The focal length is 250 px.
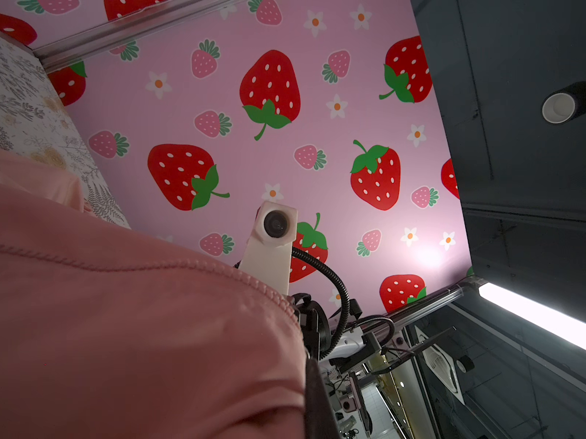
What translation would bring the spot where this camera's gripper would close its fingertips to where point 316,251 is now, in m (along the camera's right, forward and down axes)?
(0.071, 0.671, 0.041)

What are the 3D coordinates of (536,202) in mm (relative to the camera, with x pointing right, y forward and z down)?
(2079, 2017, -137)

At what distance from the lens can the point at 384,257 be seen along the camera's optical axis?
787mm

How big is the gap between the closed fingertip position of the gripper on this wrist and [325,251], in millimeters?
682

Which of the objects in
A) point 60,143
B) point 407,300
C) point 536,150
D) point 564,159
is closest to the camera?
point 60,143

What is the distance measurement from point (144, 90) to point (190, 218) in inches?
12.82

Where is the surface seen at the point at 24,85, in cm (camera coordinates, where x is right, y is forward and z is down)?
(-50.8, 50.0, -23.9)

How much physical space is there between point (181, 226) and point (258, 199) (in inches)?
8.93

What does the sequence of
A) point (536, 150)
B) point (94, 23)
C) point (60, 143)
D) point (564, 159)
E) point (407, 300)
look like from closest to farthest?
1. point (60, 143)
2. point (94, 23)
3. point (407, 300)
4. point (564, 159)
5. point (536, 150)

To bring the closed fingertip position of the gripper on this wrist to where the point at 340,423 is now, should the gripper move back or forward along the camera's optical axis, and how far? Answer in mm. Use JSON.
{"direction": "back", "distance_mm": 29}

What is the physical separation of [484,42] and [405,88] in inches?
82.65

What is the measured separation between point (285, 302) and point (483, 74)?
9.511 ft

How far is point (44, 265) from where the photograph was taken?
9.8 cm

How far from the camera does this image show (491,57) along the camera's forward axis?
202.5 cm

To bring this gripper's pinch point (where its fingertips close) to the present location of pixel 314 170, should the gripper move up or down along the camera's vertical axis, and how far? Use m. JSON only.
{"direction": "up", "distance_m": 0.187}

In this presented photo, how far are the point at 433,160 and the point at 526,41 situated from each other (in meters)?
1.913

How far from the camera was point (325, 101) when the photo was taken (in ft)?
2.317

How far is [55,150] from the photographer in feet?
1.653

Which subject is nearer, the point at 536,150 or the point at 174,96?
the point at 174,96

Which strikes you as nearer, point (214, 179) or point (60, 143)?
point (60, 143)

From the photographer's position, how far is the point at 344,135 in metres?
0.721

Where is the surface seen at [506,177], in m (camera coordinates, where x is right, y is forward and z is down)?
(2.001, 2.230, -0.366)

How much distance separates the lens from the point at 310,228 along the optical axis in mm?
750

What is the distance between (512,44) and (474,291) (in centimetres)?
208.8

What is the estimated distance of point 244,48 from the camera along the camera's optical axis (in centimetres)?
67.4

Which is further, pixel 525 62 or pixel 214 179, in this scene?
pixel 525 62

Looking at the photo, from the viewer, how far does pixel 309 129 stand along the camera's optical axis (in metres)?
0.711
